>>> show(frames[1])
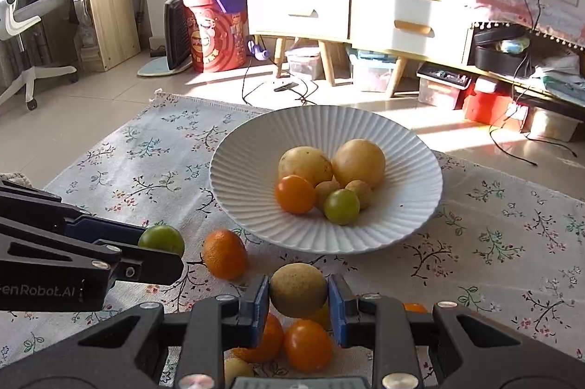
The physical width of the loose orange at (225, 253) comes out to 3.3cm.
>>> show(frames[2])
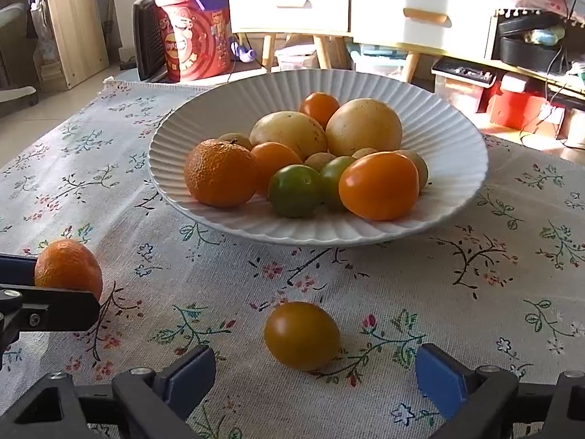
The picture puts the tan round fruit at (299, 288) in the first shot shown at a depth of 13.1cm.
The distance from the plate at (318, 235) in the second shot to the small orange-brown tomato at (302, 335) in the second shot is 4.4cm.
